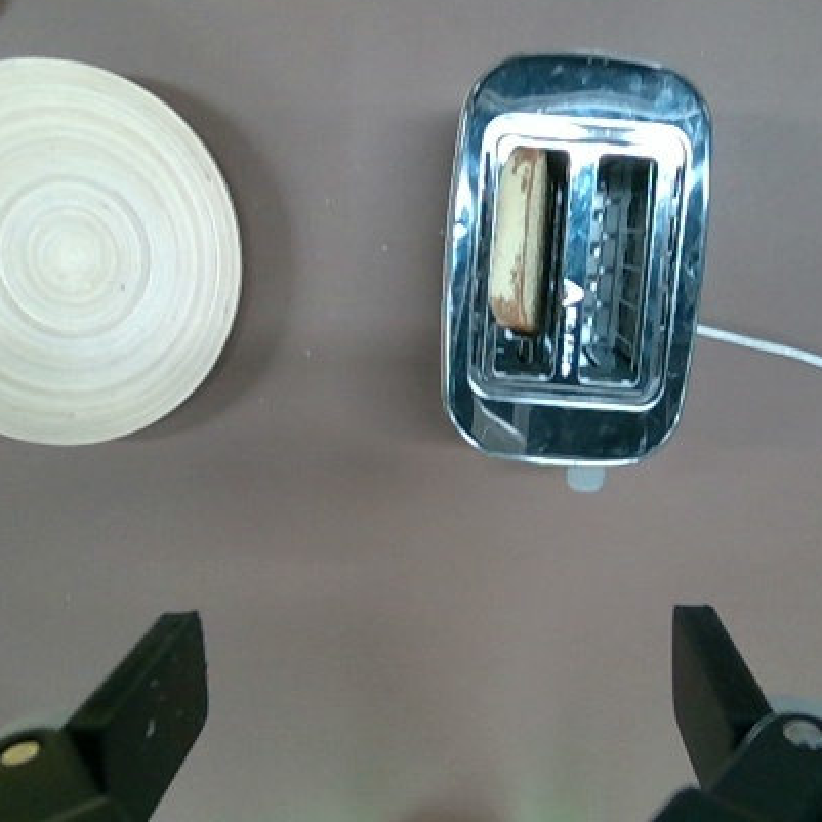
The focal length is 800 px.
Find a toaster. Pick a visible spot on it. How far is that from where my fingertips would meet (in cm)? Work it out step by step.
Where the fingertips would meet: at (440, 622), depth: about 16.4 cm
Toaster: at (581, 171), depth: about 47.4 cm
Ahead = object depth - fingertip depth = 47.4 - 16.4 = 31.0 cm
Right of the fingertips: about 6.4 cm
Down from the fingertips: about -15.7 cm
Straight-line distance = sqrt(ahead^2 + right^2 + down^2) = sqrt(31.0^2 + 6.4^2 + (-15.7)^2) = 35.3 cm
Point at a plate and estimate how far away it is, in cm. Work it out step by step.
Position in the image: (52, 253)
Opposite edges: (50, 60), (50, 443)
Size in the image = 443 - 60 = 383 px
True size: about 30.2 cm
Distance = focal length * true size / size in the image = 800 * 30.2 / 383 = 63.1 cm
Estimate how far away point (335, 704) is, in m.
0.70
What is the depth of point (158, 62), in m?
0.64
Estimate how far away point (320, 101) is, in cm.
64.1
